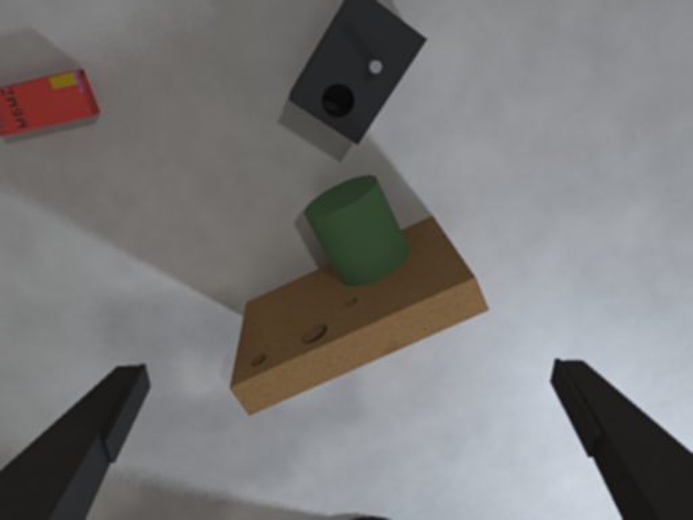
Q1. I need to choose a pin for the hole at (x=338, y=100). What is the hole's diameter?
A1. 1.7 cm.

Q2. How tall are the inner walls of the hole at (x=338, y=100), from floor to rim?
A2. 2.8 cm.

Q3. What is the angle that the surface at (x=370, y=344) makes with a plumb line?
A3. 90 degrees.

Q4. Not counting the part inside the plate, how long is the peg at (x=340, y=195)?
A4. 4.8 cm.

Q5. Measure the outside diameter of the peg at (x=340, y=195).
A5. 4.6 cm.

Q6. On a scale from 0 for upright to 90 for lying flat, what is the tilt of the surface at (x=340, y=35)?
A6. 90 degrees.

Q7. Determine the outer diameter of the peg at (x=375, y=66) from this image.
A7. 0.6 cm.

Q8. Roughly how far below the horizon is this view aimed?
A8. 66 degrees.

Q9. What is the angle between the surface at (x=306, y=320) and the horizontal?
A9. 90 degrees.

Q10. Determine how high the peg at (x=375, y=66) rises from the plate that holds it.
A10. 1.1 cm.

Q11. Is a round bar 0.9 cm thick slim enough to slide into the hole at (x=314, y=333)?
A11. Yes.

